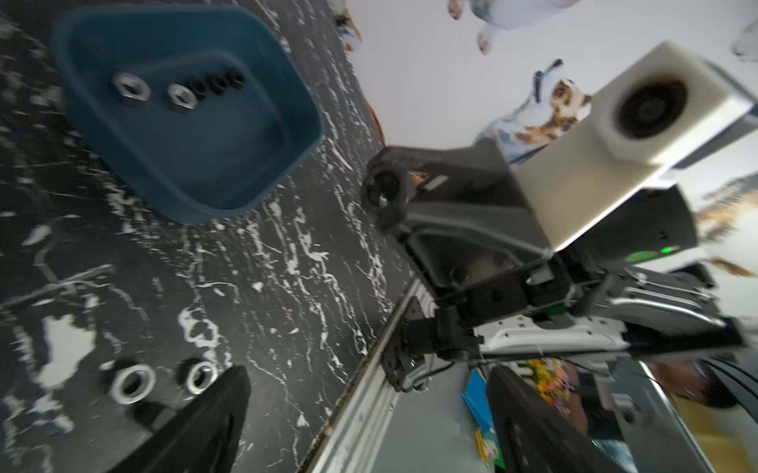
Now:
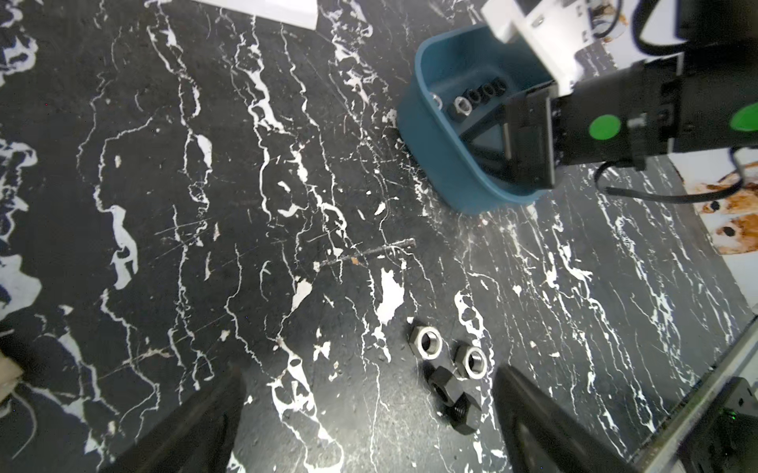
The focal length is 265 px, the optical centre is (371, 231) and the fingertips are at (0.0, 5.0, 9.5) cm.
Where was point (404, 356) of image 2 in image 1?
[98, 412]
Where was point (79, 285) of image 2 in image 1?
out of view
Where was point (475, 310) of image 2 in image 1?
[208, 321]
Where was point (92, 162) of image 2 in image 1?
out of view
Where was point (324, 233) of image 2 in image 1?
out of view
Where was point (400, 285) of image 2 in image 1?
[87, 328]
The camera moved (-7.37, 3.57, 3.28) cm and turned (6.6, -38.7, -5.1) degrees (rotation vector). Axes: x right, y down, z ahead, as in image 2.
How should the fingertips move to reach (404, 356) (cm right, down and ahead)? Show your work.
In image 1: (98, 412)
Lens distortion: small
Corrected for the turn = (98, 412) rotated by (-6.6, 38.7, 5.1) degrees = (320, 379)
Shift in x = 320 - 404 = -84 px
Pixels from centre = 320 - 371 = -51 px
Depth = (focal length × move right - pixels from centre × move ahead) / shift = (265 × (-7.37) - (-51) × 3.28) / (-84) = (-1953.05 - (-167.28)) / (-84) = -1785.77 / (-84) = 21.3 cm
Right of the camera ≈ 2.7 cm
Down from the camera ≈ 9.4 cm
From the fingertips = (right, down, depth) - fingertips = (2.7, 9.4, 21.3) - (0.0, 5.0, 9.5) = (2.7, 4.4, 11.8) cm
Between the fingers? no
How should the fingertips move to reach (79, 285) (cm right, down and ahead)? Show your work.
In image 1: out of view, so can't triangulate
Depth ≈ 15.7 cm
Right of the camera = (x - centre x) × depth / focal length = (79 - 371) × 15.7 / 265 = -17.3 cm
Down from the camera = (y - centre y) × depth / focal length = (285 - 231) × 15.7 / 265 = 3.2 cm
From the fingertips = (right, down, depth) - fingertips = (-17.3, 3.2, 15.7) - (0.0, 5.0, 9.5) = (-17.3, -1.8, 6.2) cm
Between the fingers? no
